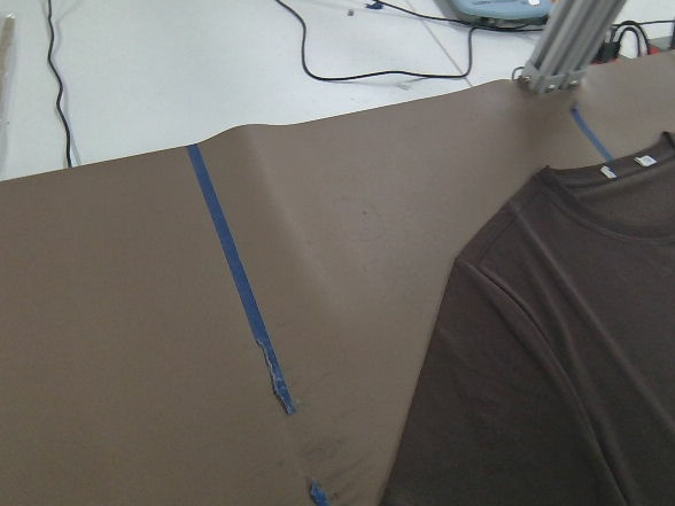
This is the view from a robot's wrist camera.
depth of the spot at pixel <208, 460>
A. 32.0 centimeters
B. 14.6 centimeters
A

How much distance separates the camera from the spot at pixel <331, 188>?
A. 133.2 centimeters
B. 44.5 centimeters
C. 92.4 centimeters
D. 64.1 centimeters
B

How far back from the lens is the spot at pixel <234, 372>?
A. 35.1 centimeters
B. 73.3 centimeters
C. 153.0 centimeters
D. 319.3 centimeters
A

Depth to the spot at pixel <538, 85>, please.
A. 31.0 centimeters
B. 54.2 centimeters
B

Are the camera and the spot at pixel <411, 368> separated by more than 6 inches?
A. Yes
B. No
A

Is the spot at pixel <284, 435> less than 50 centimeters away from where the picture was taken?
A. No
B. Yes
B

